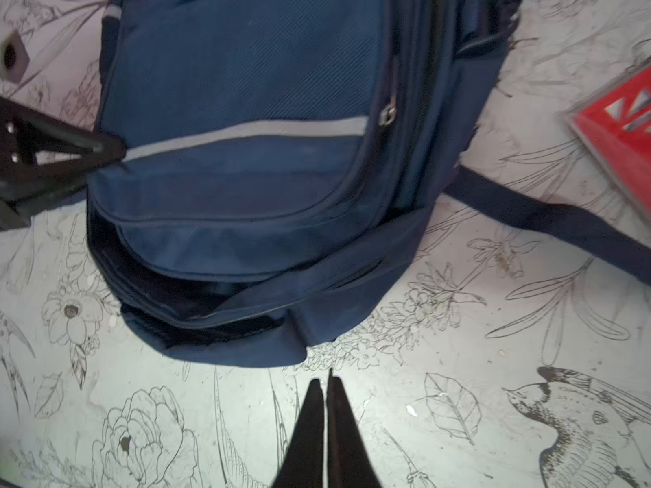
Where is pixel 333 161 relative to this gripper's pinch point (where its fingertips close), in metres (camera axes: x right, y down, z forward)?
(0.006, -0.089, 0.047)

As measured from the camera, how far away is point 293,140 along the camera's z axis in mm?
151

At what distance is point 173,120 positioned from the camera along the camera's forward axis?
196 mm

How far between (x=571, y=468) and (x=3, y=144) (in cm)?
41.1

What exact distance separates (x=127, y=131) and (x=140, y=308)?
0.132 meters

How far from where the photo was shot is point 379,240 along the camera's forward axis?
0.142 meters

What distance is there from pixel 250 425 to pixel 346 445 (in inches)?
8.49

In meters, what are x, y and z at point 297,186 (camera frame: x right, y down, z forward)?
(-0.015, -0.029, 0.146)

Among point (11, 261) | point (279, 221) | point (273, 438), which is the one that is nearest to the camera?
point (279, 221)

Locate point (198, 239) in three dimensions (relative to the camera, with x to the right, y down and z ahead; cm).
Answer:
(-7.8, -0.3, 16.9)

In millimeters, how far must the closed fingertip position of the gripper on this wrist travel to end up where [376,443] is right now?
156

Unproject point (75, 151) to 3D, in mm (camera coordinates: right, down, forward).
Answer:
(-200, -69, 215)

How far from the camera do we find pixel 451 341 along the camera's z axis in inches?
8.09

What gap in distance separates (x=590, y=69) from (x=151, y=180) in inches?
12.80

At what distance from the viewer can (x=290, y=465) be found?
62mm

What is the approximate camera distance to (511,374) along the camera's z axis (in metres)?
0.194

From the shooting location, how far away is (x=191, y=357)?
0.187 meters

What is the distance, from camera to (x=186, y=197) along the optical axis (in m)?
0.175

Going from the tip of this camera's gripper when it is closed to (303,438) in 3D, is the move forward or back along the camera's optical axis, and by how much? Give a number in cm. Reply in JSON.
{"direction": "back", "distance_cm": 2.7}

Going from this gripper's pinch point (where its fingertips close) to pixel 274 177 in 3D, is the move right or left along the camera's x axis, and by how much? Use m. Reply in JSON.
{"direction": "left", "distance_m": 0.027}

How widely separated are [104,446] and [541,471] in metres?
0.385

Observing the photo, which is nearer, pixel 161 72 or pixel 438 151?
pixel 438 151

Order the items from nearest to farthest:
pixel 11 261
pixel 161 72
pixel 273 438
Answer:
pixel 161 72 → pixel 273 438 → pixel 11 261

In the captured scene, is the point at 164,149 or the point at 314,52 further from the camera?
the point at 164,149

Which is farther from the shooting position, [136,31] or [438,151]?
[136,31]

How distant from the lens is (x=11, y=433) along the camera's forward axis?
1.060ft

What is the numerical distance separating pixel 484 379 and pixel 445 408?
34mm
